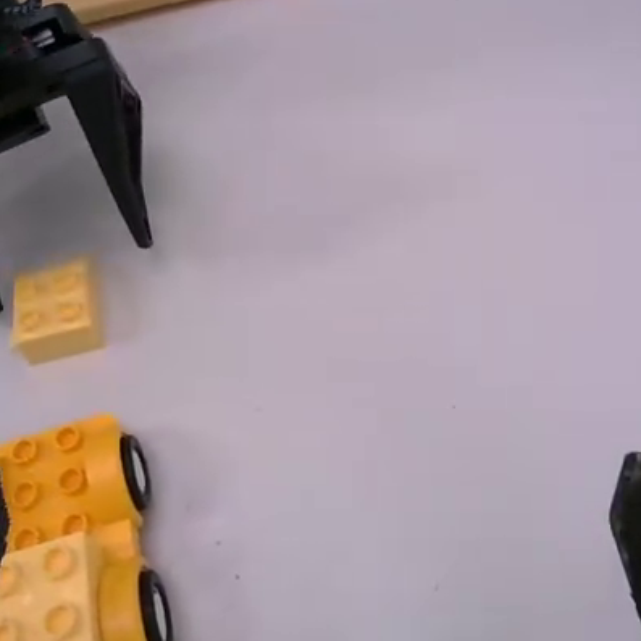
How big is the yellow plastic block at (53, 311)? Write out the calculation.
Real size ≈ 3.9 cm
Opposite edges: (43, 270), (64, 355)
Size in pixels = √((64 − 43)² + (355 − 270)²) = 88 px
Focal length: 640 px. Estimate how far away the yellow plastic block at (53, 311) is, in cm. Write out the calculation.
Depth = focal length × real size / size in pixels = 640 × 3.9 / 88 = 28.4 cm
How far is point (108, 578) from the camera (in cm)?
19.0
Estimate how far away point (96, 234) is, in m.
0.316
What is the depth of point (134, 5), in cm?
42.5
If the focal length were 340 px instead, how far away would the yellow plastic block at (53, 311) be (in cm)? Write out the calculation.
Depth = focal length × real size / size in pixels = 340 × 3.9 / 88 = 15.1 cm
